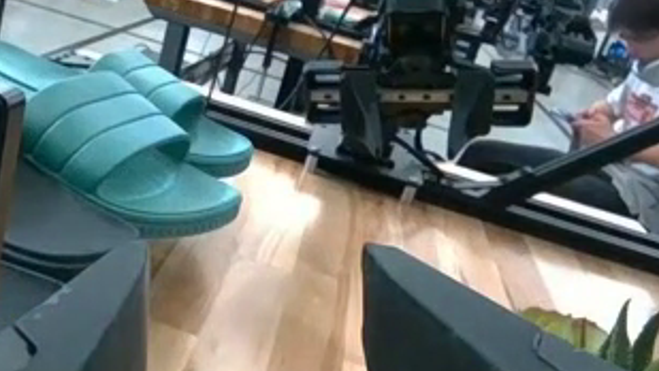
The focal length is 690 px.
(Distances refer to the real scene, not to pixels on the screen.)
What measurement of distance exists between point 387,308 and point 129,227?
12.56 inches

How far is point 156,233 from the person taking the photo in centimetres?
39.9

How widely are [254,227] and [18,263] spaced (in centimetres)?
26.8

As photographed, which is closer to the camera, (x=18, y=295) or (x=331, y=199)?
(x=18, y=295)

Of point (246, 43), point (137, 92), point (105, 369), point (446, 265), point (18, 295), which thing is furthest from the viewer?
point (246, 43)

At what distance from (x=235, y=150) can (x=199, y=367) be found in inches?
7.19

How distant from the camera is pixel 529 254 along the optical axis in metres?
0.733

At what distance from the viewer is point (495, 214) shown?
790 mm

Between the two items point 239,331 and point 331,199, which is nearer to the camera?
point 239,331

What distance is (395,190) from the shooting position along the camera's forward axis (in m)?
0.771

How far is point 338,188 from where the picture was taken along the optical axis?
739 mm

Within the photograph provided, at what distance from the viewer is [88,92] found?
0.429 meters

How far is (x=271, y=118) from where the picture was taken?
83.3cm

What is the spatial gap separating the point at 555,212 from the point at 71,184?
22.99 inches

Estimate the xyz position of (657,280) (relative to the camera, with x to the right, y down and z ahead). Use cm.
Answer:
(33.2, 9.7, 78.6)

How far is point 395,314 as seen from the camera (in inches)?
3.67

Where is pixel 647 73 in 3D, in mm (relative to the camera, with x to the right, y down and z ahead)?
(1022, -372, 2467)

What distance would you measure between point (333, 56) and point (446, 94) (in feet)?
3.985

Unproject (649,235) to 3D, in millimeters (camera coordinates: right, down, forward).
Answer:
(352, 55, 854)

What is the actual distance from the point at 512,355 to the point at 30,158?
1.276ft

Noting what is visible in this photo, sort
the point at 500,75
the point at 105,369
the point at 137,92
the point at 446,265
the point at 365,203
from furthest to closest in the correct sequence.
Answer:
the point at 365,203, the point at 446,265, the point at 500,75, the point at 137,92, the point at 105,369

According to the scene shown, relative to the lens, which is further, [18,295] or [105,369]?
[18,295]

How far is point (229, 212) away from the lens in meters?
0.432
